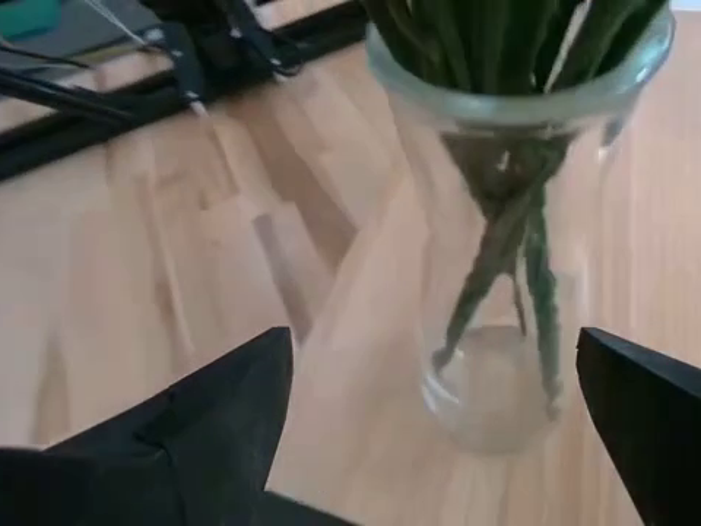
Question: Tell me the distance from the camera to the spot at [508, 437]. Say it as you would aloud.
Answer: Seventeen centimetres.

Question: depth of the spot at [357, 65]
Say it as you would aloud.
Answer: Fifty-nine centimetres.

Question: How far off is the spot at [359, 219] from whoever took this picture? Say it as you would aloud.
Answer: Forty-four centimetres.

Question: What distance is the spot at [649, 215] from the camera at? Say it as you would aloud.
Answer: Twenty-one centimetres.

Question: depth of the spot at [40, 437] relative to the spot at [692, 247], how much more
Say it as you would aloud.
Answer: Nineteen centimetres.

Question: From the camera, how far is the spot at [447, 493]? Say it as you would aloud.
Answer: Sixteen centimetres.

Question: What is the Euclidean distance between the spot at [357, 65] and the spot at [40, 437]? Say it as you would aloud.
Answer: Fifty centimetres.

